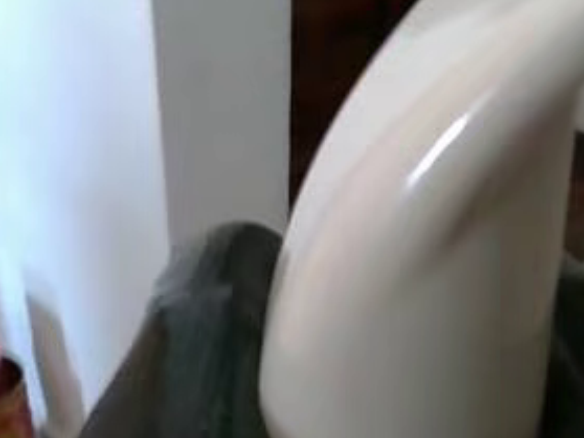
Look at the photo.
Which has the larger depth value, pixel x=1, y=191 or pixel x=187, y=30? Pixel x=1, y=191 is the farther one.
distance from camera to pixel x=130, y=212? It's about 73.8 cm away.
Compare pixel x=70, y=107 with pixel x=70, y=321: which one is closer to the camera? Pixel x=70, y=107 is in front.
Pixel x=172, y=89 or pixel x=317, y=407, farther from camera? Looks like pixel x=172, y=89.
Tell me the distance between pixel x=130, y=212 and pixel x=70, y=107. About 10.8 cm, straight-line.
